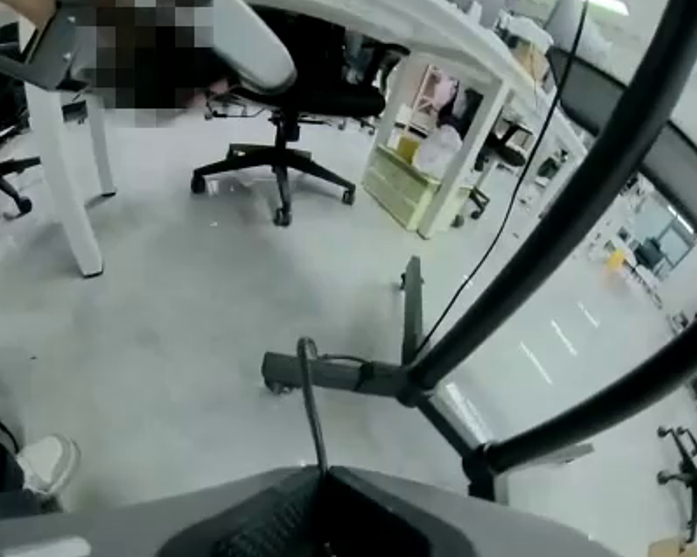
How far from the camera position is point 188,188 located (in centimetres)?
89.9

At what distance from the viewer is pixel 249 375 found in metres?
0.461

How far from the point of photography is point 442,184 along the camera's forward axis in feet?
3.386

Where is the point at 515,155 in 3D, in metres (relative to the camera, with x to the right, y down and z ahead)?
(1.013, -0.791, 1.487)

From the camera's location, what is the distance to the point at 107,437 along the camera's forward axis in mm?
280

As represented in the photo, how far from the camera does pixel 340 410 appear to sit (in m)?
0.470

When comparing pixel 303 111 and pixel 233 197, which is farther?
pixel 233 197

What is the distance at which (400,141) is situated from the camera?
1178 mm

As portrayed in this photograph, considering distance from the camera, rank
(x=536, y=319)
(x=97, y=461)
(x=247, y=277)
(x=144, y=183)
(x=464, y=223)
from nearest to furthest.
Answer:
(x=97, y=461), (x=247, y=277), (x=144, y=183), (x=536, y=319), (x=464, y=223)

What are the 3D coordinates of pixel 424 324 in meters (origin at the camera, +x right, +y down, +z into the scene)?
(0.222, 0.129, 0.745)

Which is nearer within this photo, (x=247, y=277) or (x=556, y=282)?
(x=247, y=277)

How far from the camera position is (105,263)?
1.758 ft

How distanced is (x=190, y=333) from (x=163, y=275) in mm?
196

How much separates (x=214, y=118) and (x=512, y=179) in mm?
3764

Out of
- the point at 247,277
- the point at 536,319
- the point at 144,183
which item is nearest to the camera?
the point at 247,277

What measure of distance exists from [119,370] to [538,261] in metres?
0.671

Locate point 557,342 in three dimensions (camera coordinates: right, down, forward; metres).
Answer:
(0.936, 0.236, 0.997)

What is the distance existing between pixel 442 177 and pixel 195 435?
1.134m

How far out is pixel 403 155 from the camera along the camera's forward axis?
116.2 cm

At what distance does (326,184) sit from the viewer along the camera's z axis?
1.245m

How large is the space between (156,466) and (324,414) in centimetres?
31.3

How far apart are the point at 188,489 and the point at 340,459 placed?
0.266m

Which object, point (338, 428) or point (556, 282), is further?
point (556, 282)
